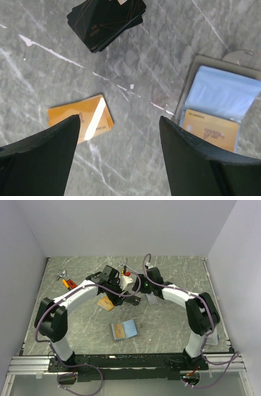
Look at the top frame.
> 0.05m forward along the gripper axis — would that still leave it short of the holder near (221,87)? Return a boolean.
true
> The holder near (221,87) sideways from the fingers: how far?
For the holder near (221,87): 0.139m right.
